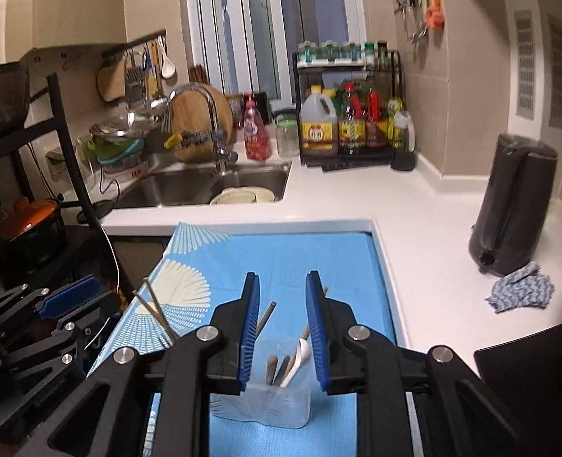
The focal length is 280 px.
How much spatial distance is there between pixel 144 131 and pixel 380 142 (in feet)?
3.105

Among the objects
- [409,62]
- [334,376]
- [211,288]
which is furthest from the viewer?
[409,62]

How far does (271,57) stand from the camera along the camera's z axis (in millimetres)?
1053

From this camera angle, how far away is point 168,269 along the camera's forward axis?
1.956 ft

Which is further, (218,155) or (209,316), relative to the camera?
(218,155)

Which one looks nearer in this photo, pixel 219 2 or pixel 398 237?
pixel 398 237

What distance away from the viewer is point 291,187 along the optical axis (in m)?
0.834

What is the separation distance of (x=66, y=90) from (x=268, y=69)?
94.7 cm

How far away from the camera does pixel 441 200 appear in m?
0.668

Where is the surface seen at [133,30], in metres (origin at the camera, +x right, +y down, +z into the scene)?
(-0.693, -0.910, 0.908)

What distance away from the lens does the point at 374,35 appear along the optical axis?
0.868 m

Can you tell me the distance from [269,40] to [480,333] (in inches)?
49.43

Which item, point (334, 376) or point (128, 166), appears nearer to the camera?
point (334, 376)

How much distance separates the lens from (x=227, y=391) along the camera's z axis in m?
0.070

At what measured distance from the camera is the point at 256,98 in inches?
40.93

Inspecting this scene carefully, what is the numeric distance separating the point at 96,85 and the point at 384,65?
4.373 feet

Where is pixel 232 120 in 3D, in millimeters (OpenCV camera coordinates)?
(-205, -450, 1082)

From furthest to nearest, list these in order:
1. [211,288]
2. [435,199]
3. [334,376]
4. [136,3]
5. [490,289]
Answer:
[136,3] → [435,199] → [211,288] → [490,289] → [334,376]

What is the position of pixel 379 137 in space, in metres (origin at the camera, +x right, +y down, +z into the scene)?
(0.365, -0.334, 0.944)

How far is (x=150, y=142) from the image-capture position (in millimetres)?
1162

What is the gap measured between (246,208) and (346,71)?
63.1 cm

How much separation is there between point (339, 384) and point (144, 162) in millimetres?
1313

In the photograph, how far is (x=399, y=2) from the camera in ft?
2.171
